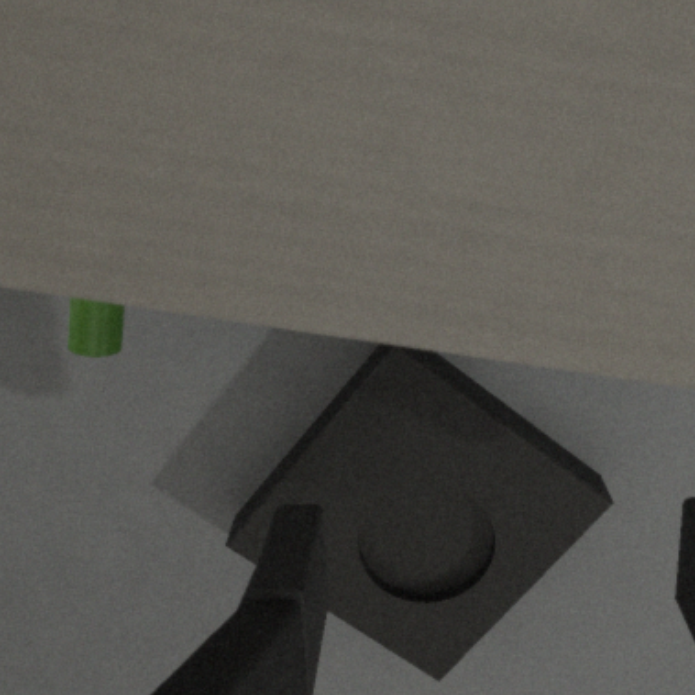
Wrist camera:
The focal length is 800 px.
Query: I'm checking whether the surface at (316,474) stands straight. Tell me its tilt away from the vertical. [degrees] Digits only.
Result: 90
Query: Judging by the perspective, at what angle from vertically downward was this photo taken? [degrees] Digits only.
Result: 22
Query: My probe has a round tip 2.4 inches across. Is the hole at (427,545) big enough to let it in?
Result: no
